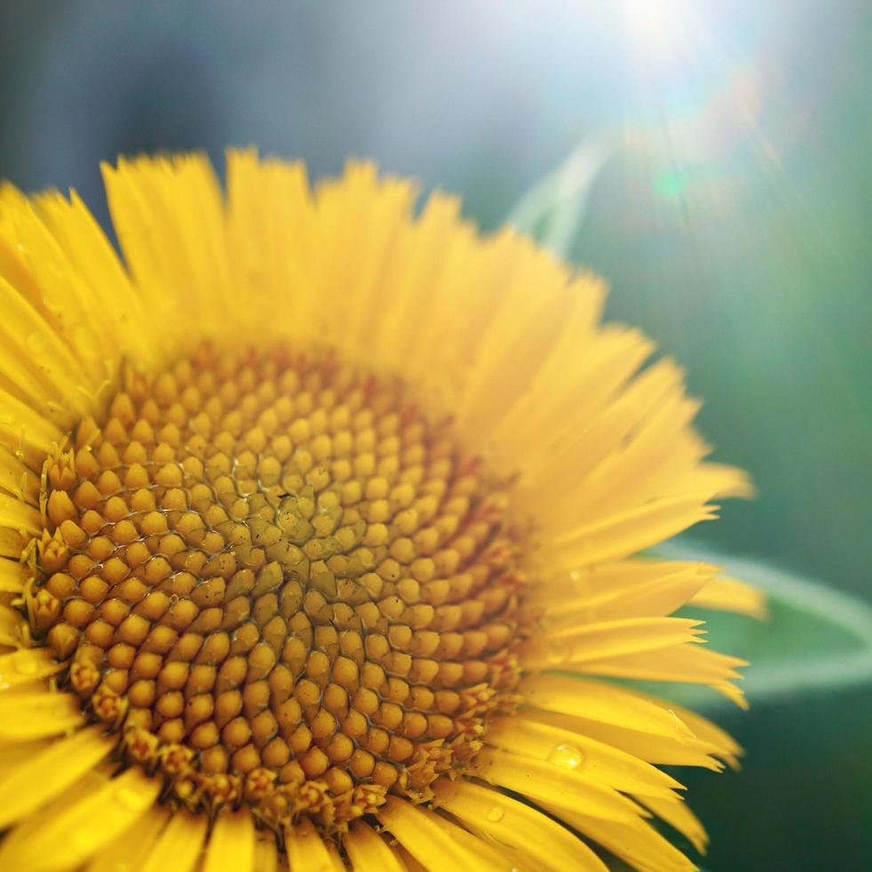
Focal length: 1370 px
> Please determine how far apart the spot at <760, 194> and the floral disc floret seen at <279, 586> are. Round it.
5 centimeters.
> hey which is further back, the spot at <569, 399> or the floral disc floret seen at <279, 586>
The spot at <569, 399>.
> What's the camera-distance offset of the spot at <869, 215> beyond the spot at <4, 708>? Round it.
3 centimeters.
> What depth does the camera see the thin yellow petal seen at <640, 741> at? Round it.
8 centimeters.
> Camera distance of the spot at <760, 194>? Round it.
11 centimeters.
